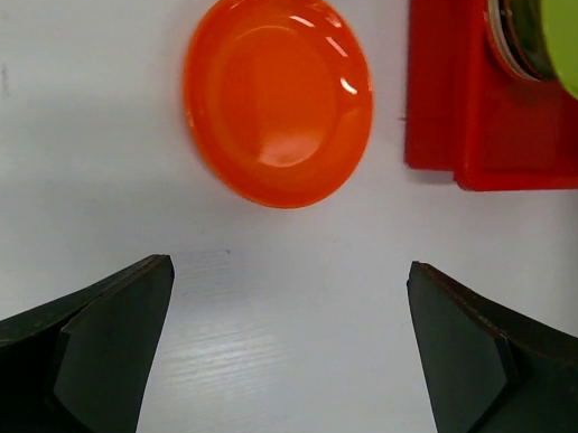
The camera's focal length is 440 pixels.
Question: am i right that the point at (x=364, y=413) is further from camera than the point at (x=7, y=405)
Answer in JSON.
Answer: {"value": true}

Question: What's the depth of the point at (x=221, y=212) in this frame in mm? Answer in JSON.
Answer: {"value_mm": 300}

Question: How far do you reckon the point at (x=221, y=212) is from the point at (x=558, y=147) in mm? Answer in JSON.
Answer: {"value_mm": 443}

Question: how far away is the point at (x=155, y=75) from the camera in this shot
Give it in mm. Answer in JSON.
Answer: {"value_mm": 268}

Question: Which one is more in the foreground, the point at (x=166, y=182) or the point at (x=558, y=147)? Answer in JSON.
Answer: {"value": "point at (x=166, y=182)"}

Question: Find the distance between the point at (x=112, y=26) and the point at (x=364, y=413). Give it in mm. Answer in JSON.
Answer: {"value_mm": 362}

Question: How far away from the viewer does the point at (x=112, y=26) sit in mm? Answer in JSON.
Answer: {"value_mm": 253}

